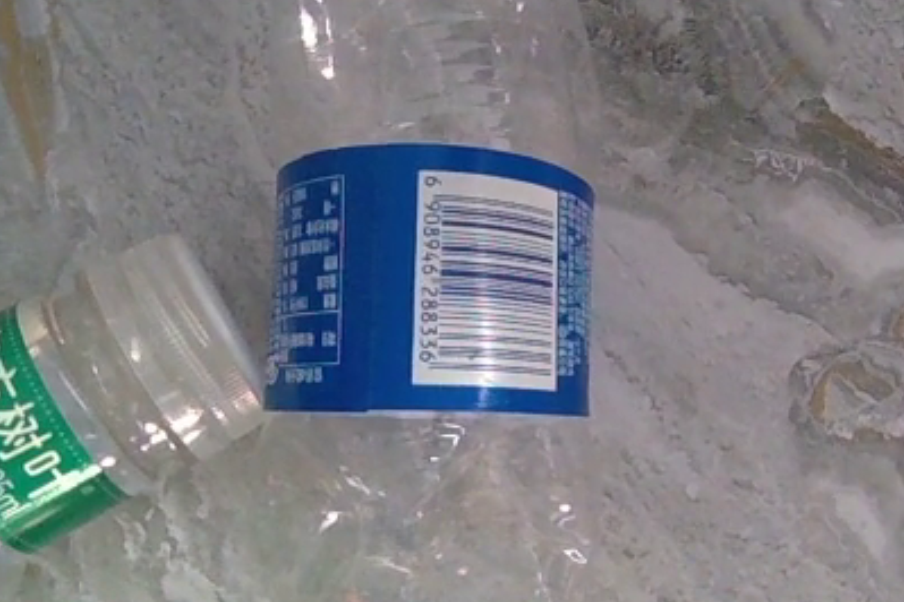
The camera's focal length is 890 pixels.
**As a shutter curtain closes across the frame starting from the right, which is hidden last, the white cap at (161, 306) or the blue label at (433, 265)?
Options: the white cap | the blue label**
the white cap

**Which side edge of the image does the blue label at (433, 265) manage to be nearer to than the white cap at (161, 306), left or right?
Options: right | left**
right

